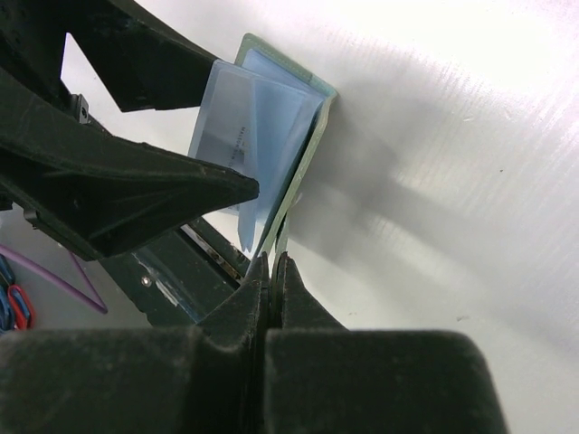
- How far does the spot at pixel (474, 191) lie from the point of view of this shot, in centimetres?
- I'd estimate 17.2 centimetres.
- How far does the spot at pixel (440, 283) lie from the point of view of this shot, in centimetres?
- I'd estimate 19.0 centimetres.
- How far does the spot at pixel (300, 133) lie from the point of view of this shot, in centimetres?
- I'd estimate 18.5 centimetres.
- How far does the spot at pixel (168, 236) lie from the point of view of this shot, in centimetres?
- I'd estimate 33.5 centimetres.
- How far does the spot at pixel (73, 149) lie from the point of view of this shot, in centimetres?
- I'd estimate 10.9 centimetres.
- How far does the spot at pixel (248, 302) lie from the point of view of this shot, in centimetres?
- I'd estimate 9.5 centimetres.
